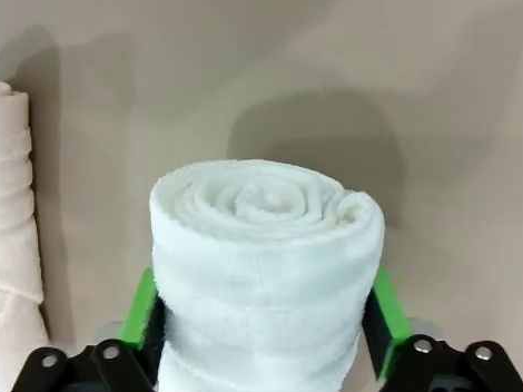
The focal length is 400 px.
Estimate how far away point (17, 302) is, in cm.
20.5
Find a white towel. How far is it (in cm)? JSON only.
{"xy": [268, 251], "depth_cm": 9.6}
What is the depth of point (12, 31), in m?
0.189
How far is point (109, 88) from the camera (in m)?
0.180
